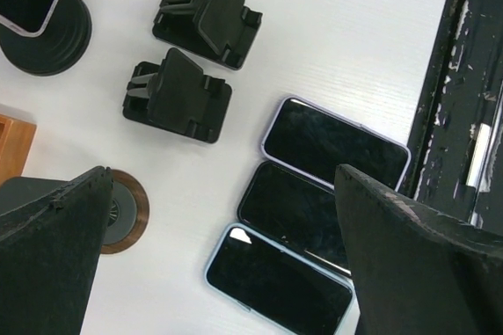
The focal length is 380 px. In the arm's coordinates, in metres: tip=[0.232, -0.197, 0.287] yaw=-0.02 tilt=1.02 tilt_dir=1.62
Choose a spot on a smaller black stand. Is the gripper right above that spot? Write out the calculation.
Smaller black stand: at (206, 23)
Spot straight below the gripper: (251, 175)
Error right in the image ≈ -0.036 m
Error up in the image ≈ 0.138 m
Image right, in the arm's axes = (cos(yaw), sin(yaw)) = (cos(-0.02), sin(-0.02)) = (1.000, -0.020)
Image up, in the arm's axes = (-sin(yaw), cos(yaw)) = (0.020, 1.000)
Move = error right · image right + error up · image up = -0.036 · (1.000, -0.020) + 0.138 · (0.020, 1.000) = (-0.033, 0.139) m
New position = tip + move = (0.232, -0.197) + (-0.033, 0.139) = (0.199, -0.058) m
Length of the move = √((-0.033)² + 0.139²) = 0.143 m
Lined up (within 0.02 m)? 0.143 ≥ 0.02, so no
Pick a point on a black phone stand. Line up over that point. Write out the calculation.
Black phone stand: at (43, 55)
Spot straight below the gripper: (251, 175)
Error right in the image ≈ -0.241 m
Error up in the image ≈ 0.139 m
Image right, in the arm's axes = (cos(yaw), sin(yaw)) = (cos(-0.02), sin(-0.02)) = (1.000, -0.020)
Image up, in the arm's axes = (-sin(yaw), cos(yaw)) = (0.020, 1.000)
Move = error right · image right + error up · image up = -0.241 · (1.000, -0.020) + 0.139 · (0.020, 1.000) = (-0.238, 0.144) m
New position = tip + move = (0.232, -0.197) + (-0.238, 0.144) = (-0.006, -0.053) m
Length of the move = √((-0.238)² + 0.144²) = 0.278 m
Lined up before moving (within 0.02 m)? 0.278 ≥ 0.02, so no
